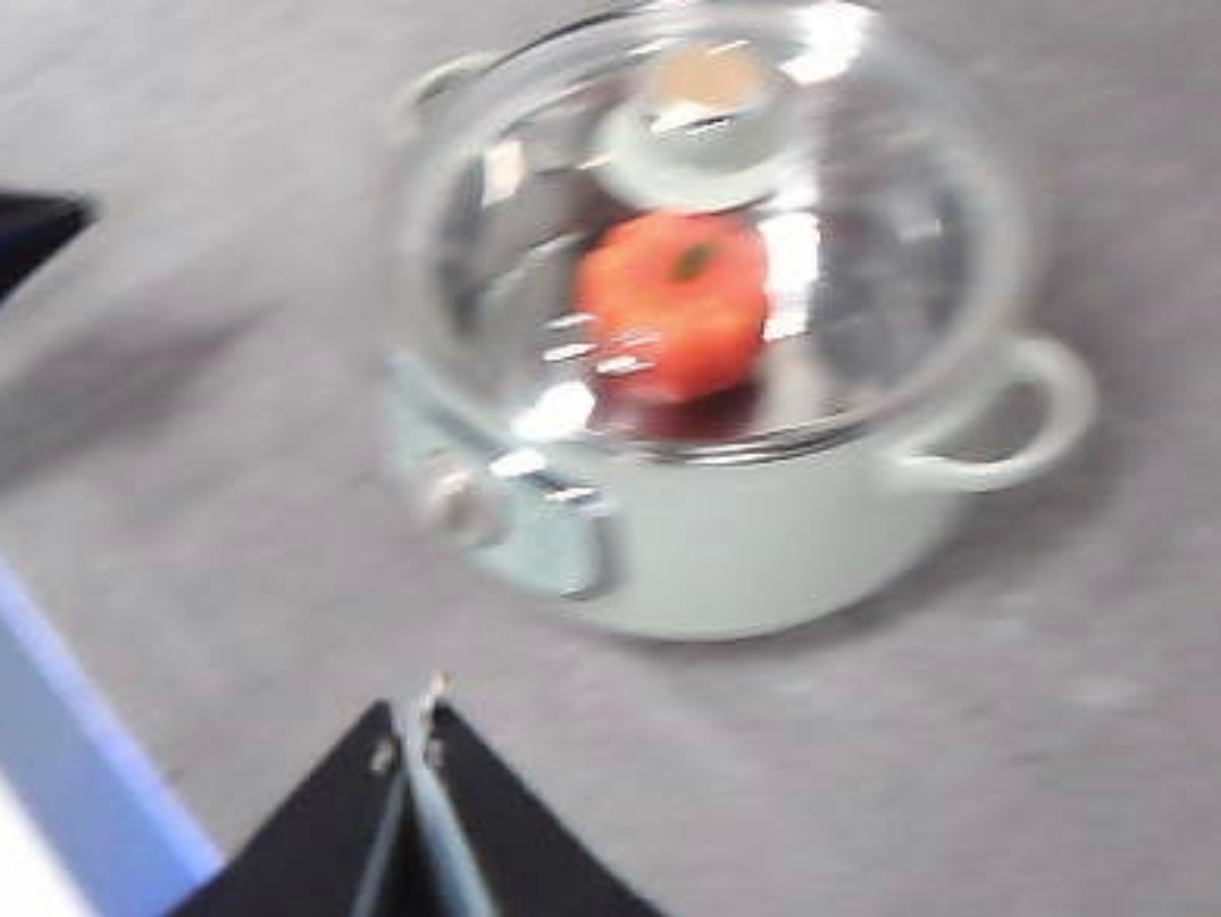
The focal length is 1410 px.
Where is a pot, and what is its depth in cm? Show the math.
Position in the image: (734, 533)
Opposite edges: (387, 420), (1031, 212)
Size in the image = sqrt((1031 - 387)^2 + (420 - 212)^2) = 677 px
Physical size ≈ 24.7 cm
Depth = focal length * physical size / size in the image = 1410 * 24.7 / 677 = 51.4 cm
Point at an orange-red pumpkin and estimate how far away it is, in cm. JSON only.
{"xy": [674, 305], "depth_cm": 55.1}
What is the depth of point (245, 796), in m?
0.556
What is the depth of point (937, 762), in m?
0.530
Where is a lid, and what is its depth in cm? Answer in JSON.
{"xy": [712, 192], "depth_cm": 49.5}
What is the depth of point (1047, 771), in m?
0.523
